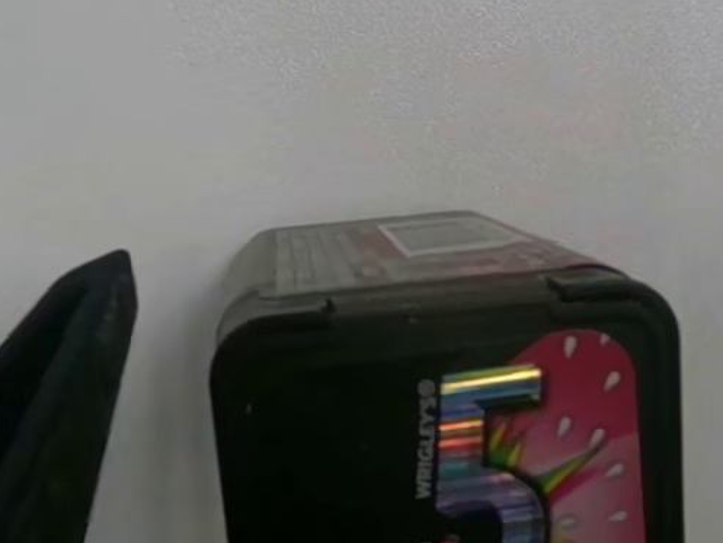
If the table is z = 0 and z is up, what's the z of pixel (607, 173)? 0.0 centimeters.
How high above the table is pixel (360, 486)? 7.9 centimeters.
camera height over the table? 15.7 centimeters.
